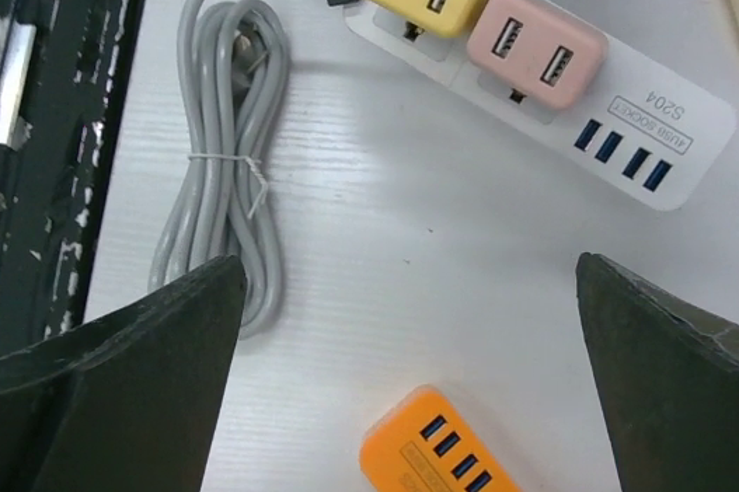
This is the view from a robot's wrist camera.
Operator: If the white power strip at x=645, y=131 should be pushed away from the pink plug, do the fingers go on its left or right side in the camera image?
Robot: left
Operator: If you packed items into a bag while scanning the picture left to right, would the white power strip at x=645, y=131 go in after the pink plug?
Robot: yes
